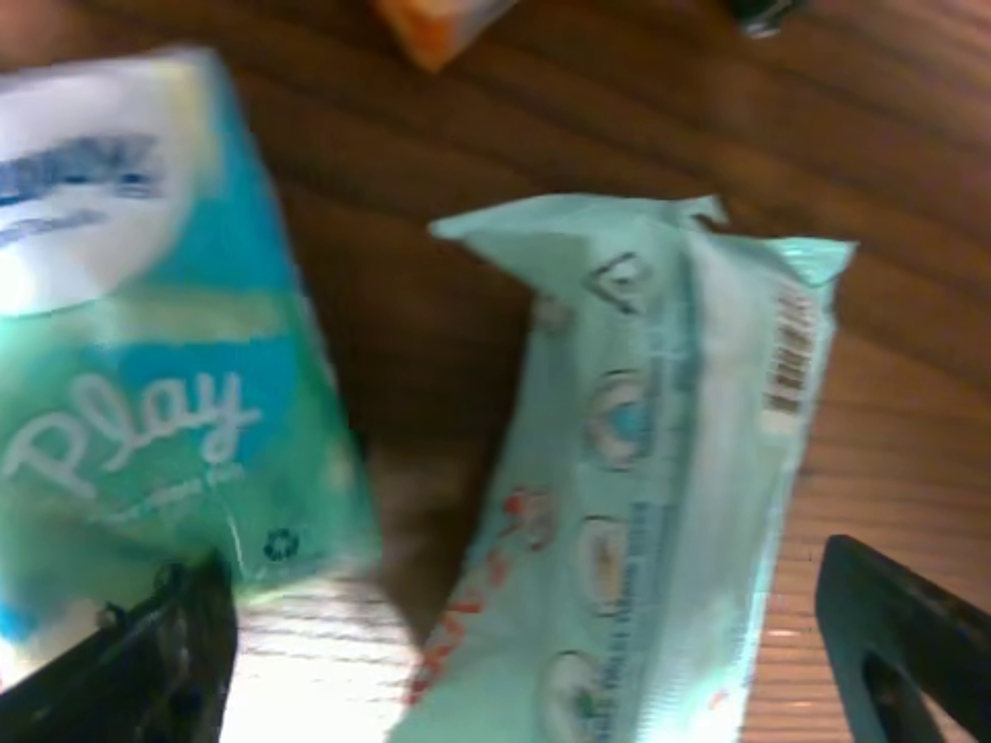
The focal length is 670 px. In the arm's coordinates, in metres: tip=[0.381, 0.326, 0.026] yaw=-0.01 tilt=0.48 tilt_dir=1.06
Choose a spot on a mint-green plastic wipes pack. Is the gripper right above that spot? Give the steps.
Mint-green plastic wipes pack: pixel (589, 649)
Going straight down, the gripper lands at: (497, 599)
Offset right in the picture ≈ 0.008 m
Offset up in the picture ≈ -0.001 m
Picture right, in the arm's axes = (cos(yaw), sin(yaw)) = (cos(-0.01), sin(-0.01)) = (1.000, -0.010)
Picture up, in the arm's axes = (-sin(yaw), cos(yaw)) = (0.010, 1.000)
Move = offset right * picture right + offset up * picture up = 0.008 * (1.000, -0.010) + (-0.001) * (0.010, 1.000) = (0.008, -0.001) m
New position = tip + move = (0.381, 0.326) + (0.008, -0.001) = (0.389, 0.325) m
Length of the move = sqrt(0.008^2 + (-0.001)^2) = 0.008 m
Lined up (within 0.02 m)? 0.008 < 0.02, so yes
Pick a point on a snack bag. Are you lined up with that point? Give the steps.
Snack bag: pixel (93, 393)
Going straight down, the gripper lands at: (497, 599)
Offset right in the picture ≈ -0.052 m
Offset up in the picture ≈ 0.032 m
Picture right, in the arm's axes = (cos(yaw), sin(yaw)) = (cos(-0.01), sin(-0.01)) = (1.000, -0.010)
Picture up, in the arm's axes = (-sin(yaw), cos(yaw)) = (0.010, 1.000)
Move = offset right * picture right + offset up * picture up = -0.052 * (1.000, -0.010) + 0.032 * (0.010, 1.000) = (-0.052, 0.033) m
New position = tip + move = (0.381, 0.326) + (-0.052, 0.033) = (0.329, 0.359) m
Length of the move = sqrt((-0.052)^2 + 0.033^2) = 0.062 m
Lined up (within 0.02 m)? 0.062 >= 0.02, so no
